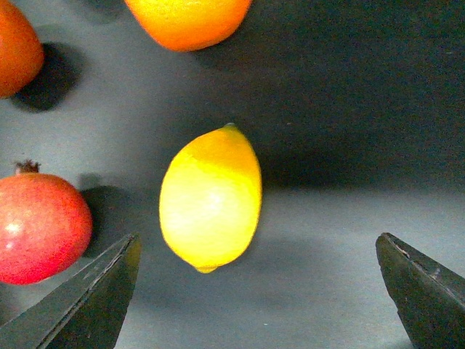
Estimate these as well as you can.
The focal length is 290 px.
how far do I still have to push forward to be even with the round orange fruit at (183, 25)

12.4 cm

Find the left/right offset of the round orange fruit at (183, 25) relative to the tips of the gripper.

3.9 cm left

The lemon, relative to the gripper: left side or right side?

left

What is the depth value of the lemon?

15.6 cm

